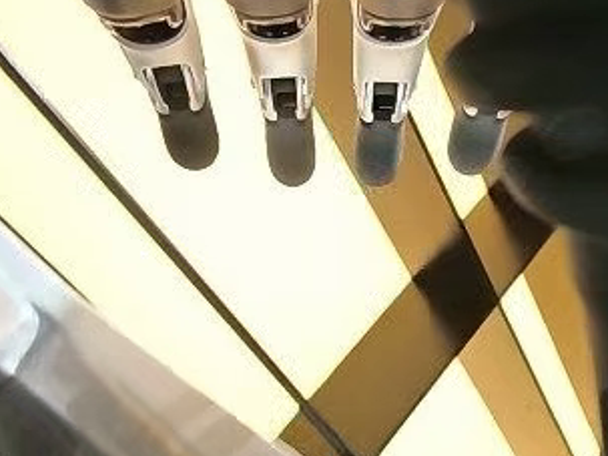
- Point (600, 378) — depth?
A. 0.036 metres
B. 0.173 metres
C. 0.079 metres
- C
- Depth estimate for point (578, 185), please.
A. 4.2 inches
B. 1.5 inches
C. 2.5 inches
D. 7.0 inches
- C
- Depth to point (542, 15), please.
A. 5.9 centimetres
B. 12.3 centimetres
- A
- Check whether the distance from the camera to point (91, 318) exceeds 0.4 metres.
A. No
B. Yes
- A
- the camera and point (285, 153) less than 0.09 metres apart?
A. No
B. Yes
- A
